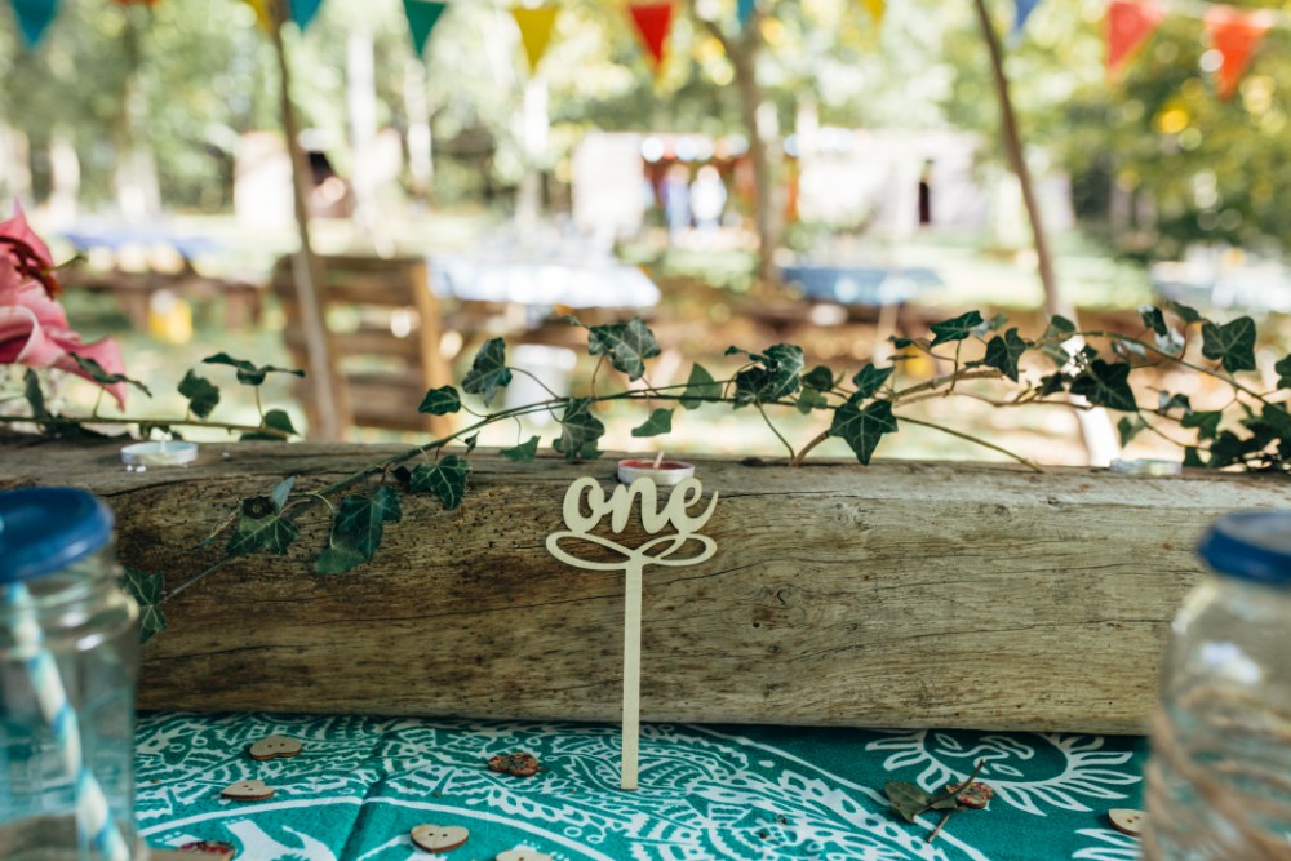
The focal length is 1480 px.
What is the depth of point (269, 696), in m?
0.73
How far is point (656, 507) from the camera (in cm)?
67.7
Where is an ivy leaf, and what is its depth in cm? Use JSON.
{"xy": [249, 368], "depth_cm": 74.8}
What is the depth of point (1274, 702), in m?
0.46
